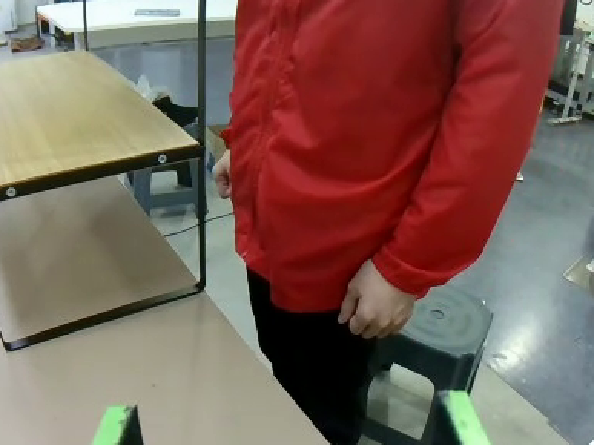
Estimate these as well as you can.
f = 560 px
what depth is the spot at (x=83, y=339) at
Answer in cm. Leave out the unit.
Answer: 47.5
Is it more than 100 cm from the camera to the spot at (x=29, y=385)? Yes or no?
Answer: no
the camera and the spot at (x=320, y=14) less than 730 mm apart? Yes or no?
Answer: yes
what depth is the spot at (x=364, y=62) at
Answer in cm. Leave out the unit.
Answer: 53.6
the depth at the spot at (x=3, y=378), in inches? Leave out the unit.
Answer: 16.5
